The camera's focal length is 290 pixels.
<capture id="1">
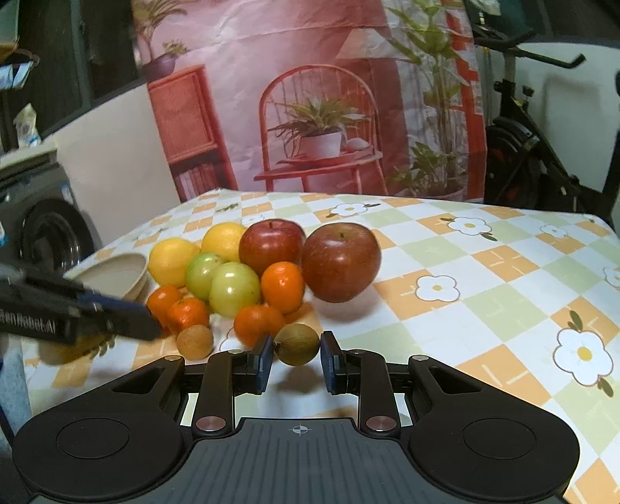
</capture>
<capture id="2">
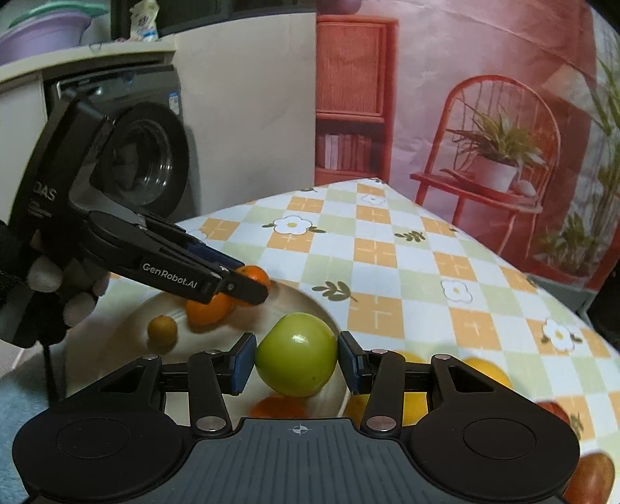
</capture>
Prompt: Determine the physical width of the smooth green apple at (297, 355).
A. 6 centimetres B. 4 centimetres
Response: B

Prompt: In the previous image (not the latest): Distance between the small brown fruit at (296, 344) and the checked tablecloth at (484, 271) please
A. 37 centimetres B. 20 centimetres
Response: B

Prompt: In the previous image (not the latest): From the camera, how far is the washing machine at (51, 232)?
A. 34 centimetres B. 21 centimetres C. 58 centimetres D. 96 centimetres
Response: D

